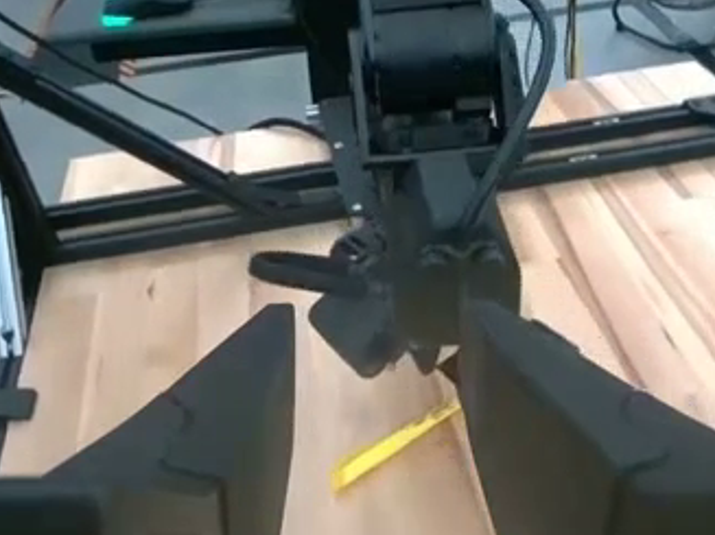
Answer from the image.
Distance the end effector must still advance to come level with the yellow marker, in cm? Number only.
30.5
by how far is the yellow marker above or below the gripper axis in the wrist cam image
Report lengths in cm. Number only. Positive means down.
27.6
